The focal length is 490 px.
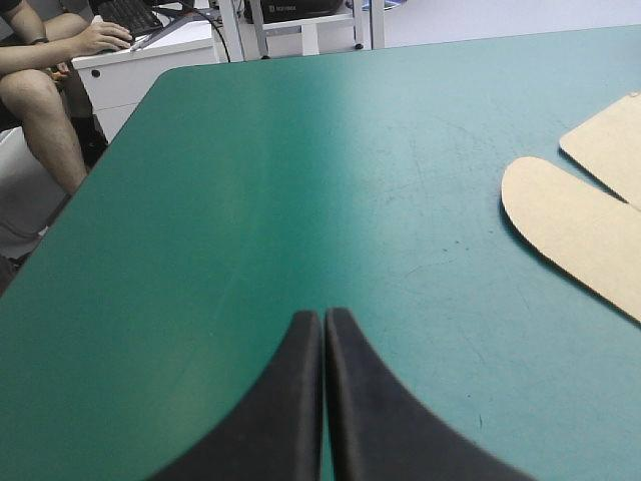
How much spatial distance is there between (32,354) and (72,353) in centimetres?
2.8

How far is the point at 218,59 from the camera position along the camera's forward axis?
5.067 ft

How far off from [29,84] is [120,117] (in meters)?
0.24

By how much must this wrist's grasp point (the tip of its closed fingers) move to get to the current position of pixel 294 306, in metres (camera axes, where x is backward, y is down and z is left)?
(-0.227, 0.032, 0.017)

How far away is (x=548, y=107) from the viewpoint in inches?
21.08

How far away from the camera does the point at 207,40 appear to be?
4.808 feet

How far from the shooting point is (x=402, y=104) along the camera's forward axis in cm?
57.7

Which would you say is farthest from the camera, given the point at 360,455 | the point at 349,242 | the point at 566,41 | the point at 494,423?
the point at 566,41

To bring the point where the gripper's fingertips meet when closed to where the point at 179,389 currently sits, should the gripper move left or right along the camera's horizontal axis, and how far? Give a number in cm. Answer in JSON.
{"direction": "left", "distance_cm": 8.5}

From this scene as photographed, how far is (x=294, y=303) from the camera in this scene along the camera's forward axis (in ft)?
1.15

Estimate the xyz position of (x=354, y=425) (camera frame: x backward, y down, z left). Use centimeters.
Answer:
(-7.1, 3.0, -0.5)

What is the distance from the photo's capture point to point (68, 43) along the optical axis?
4.439 feet

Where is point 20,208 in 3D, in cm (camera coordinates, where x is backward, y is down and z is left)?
(-175.3, -2.4, 103.6)

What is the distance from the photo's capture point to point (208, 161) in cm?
51.7

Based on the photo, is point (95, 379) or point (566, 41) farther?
point (566, 41)

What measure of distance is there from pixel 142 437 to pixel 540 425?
21.8cm

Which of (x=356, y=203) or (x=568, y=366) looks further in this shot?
(x=356, y=203)

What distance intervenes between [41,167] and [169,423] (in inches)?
77.38

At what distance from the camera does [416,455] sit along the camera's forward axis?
6.2cm

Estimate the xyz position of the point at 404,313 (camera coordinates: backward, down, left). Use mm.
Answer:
(-333, 65, -59)

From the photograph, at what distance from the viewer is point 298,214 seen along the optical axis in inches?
16.93

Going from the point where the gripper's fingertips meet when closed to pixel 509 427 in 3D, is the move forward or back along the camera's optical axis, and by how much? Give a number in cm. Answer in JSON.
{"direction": "forward", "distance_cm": 14.7}

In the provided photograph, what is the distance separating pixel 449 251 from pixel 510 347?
0.300ft

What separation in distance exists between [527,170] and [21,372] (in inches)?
16.70

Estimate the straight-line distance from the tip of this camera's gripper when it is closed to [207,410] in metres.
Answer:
0.20

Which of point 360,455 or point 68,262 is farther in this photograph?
point 68,262

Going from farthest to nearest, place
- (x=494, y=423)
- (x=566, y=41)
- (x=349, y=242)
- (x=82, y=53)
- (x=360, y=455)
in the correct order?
(x=82, y=53)
(x=566, y=41)
(x=349, y=242)
(x=494, y=423)
(x=360, y=455)
